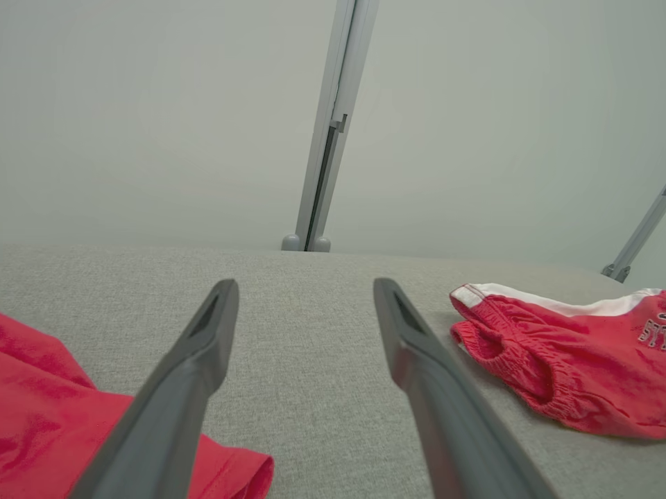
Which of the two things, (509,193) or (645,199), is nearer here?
(509,193)

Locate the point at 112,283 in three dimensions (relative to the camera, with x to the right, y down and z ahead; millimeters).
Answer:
(-197, 31, 290)

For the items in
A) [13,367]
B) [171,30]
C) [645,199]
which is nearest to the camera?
[13,367]

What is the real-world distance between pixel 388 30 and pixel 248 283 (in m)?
0.549

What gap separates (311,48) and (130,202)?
1.434ft

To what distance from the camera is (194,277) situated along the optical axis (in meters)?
0.324

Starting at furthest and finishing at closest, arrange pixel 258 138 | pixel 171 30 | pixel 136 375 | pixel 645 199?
pixel 645 199 > pixel 258 138 > pixel 171 30 > pixel 136 375

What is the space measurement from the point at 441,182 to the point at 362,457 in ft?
2.338

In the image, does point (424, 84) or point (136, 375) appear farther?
point (424, 84)

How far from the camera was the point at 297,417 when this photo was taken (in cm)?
20.5

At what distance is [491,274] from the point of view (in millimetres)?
493

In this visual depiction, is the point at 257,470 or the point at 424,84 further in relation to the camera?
the point at 424,84

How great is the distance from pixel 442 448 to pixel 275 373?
187 mm

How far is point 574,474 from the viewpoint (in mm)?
213

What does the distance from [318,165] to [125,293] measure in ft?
1.643

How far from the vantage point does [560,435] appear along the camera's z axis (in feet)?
0.783

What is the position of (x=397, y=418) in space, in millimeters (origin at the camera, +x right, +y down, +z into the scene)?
(43, 112, 221)

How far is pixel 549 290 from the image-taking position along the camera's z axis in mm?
486

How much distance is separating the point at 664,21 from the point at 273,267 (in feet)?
3.381

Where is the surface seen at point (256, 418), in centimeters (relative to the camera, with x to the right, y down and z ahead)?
(-4.6, 10.3, 19.9)

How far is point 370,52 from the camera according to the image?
24.91 inches

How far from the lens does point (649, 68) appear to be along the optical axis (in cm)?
80.7

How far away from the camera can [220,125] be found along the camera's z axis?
614 mm
